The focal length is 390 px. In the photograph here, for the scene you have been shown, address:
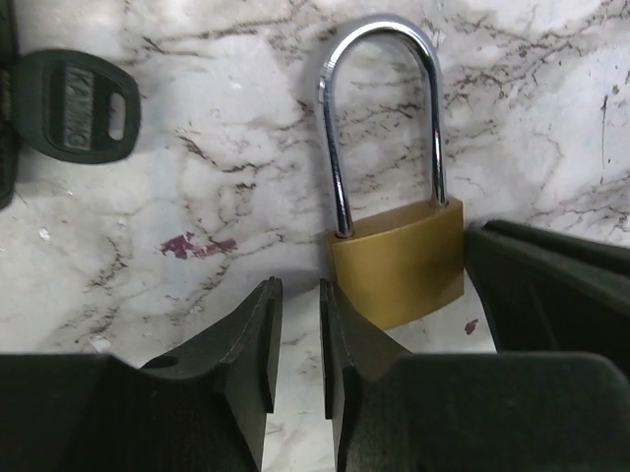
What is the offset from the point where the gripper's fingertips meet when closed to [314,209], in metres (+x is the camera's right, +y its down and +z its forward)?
(0.005, -0.030, -0.004)

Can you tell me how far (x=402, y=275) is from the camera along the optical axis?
15.0cm

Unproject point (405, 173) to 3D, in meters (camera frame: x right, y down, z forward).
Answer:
(0.034, -0.027, 0.153)

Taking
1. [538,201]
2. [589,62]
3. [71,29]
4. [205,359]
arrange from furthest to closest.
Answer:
[538,201] > [589,62] > [71,29] > [205,359]

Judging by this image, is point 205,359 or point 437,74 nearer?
point 205,359

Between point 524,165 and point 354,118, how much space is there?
87 mm

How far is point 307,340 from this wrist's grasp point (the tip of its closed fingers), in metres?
0.032

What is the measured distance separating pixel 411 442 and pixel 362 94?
0.403 feet

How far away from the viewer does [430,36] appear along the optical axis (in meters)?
0.134

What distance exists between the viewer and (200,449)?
0.062 meters

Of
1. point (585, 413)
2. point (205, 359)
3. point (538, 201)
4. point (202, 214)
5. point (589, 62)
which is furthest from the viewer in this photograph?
point (538, 201)

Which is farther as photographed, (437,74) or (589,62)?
(589,62)

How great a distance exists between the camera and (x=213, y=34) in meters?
0.112

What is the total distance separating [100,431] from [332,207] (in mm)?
117

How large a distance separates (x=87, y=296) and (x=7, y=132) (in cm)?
5.8

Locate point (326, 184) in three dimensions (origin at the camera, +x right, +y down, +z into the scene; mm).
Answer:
(3, -21, 143)

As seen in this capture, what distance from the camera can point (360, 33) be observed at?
12.4 cm

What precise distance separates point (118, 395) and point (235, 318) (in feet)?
0.206

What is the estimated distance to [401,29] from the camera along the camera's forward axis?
0.417 feet

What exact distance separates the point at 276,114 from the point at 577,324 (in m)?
0.118

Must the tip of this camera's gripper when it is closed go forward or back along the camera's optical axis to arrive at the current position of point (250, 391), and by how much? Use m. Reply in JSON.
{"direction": "back", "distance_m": 0.054}

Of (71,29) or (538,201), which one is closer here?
(71,29)

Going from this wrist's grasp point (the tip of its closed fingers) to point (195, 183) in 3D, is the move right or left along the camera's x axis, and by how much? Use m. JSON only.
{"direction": "left", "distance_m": 0.034}

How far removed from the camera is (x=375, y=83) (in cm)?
13.4

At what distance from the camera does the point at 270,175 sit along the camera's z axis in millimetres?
135

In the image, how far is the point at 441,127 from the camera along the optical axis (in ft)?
0.485

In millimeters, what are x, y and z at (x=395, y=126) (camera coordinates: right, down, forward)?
(29, -43, 143)
